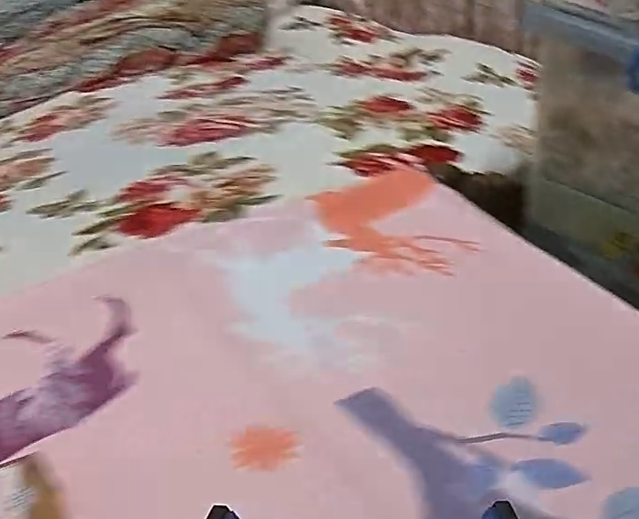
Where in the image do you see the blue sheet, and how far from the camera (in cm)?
I can't spot any blue sheet.
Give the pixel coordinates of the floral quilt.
[159, 126]
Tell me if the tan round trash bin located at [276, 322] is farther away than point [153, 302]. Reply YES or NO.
This photo doesn't show any tan round trash bin.
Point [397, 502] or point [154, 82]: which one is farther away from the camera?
point [154, 82]
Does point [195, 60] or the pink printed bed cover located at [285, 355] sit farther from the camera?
point [195, 60]
